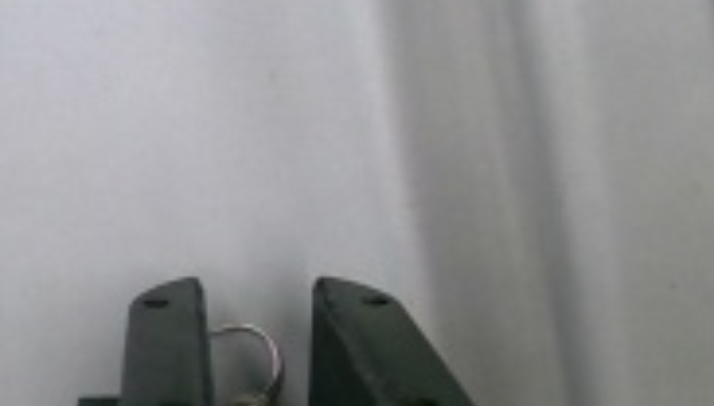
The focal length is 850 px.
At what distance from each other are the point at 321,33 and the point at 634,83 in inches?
1.61

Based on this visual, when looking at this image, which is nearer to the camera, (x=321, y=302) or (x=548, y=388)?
(x=321, y=302)

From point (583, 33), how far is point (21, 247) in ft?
0.258

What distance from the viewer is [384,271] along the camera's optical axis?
0.370ft

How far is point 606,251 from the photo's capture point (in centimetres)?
11.8

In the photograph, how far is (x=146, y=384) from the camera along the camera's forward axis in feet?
0.237

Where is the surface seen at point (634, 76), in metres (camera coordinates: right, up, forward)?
(0.035, 0.016, 0.121)

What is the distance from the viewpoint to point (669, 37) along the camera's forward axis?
122mm

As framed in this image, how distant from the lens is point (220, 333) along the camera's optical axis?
109 millimetres

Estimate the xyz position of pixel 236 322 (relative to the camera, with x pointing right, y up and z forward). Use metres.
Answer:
(-0.016, -0.015, 0.109)

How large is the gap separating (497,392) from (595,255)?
0.022 m

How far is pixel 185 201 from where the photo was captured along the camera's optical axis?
0.110 metres

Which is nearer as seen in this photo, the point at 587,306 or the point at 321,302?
the point at 321,302

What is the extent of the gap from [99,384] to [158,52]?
45 mm

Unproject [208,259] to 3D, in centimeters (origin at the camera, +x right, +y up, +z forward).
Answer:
(-1.9, -0.7, 11.0)

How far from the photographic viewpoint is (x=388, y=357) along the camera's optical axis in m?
0.080

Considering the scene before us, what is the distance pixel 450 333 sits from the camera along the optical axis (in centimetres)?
11.3

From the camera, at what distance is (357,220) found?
0.371 feet

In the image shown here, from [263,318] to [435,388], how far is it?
3.8cm
